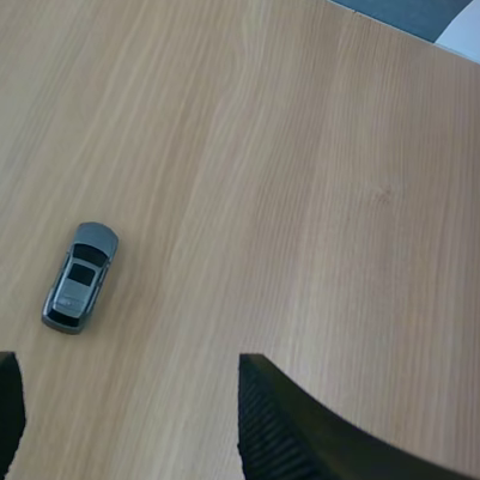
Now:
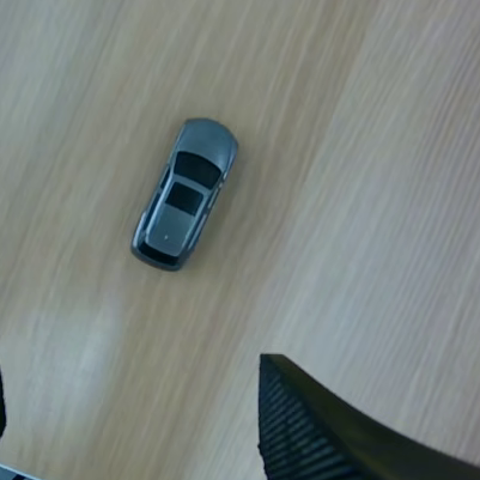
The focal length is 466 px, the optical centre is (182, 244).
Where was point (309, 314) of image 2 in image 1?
[185, 361]
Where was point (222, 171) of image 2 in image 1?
[107, 256]
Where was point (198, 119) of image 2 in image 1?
[88, 222]
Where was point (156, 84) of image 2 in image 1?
[56, 202]
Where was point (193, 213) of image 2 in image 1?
[88, 284]
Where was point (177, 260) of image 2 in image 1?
[78, 322]
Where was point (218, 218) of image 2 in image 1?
[108, 293]
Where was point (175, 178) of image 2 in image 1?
[74, 261]
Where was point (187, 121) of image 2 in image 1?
[81, 224]
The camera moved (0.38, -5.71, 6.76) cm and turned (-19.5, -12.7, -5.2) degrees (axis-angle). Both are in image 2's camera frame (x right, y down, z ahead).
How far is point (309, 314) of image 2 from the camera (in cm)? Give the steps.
Same point in image 1: (185, 361)
Lens distortion: small
Without the rotation = (185, 361) rotated by (19.5, 12.7, 5.2) degrees = (286, 205)
Shift in y = 205 - 314 = -109 px
Pixels from centre = 205 - 244 = -39 px
Depth = (focal length * move down - pixels from centre * move ahead) / shift = (466 * (-5.71) - (-39) * 6.76) / (-109) = (-2660.86 - (-263.64)) / (-109) = -2397.22 / (-109) = 22.0 cm
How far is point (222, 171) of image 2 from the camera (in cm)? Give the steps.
Same point in image 1: (107, 256)
Lens distortion: small
Without the rotation = (107, 256) rotated by (19.5, 12.7, 5.2) degrees = (217, 90)
Shift in y = 90 - 171 = -81 px
Pixels from centre = 90 - 244 = -154 px
Depth = (focal length * move down - pixels from centre * move ahead) / shift = (466 * (-5.71) - (-154) * 6.76) / (-81) = (-2660.86 - (-1041.04)) / (-81) = -1619.82 / (-81) = 20.0 cm
